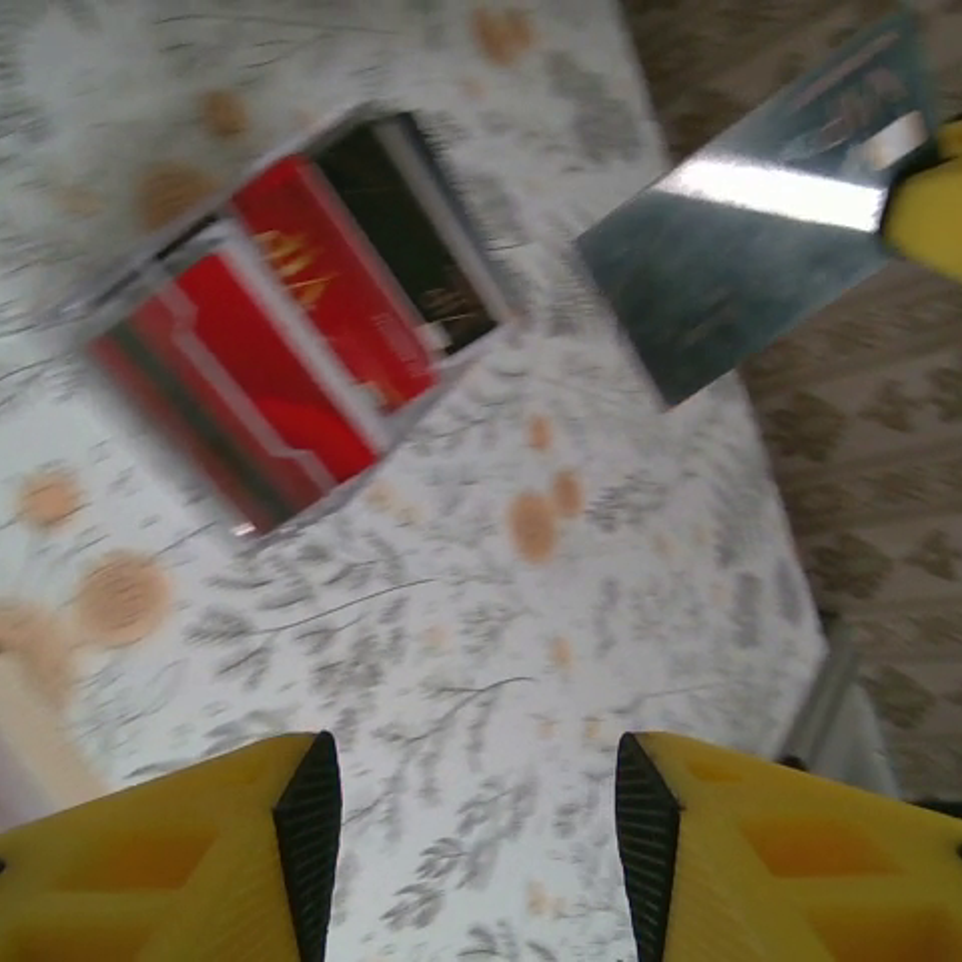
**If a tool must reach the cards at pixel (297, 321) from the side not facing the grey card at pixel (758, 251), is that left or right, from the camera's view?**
left

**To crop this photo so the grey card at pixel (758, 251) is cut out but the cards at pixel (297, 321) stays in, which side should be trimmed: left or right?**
right

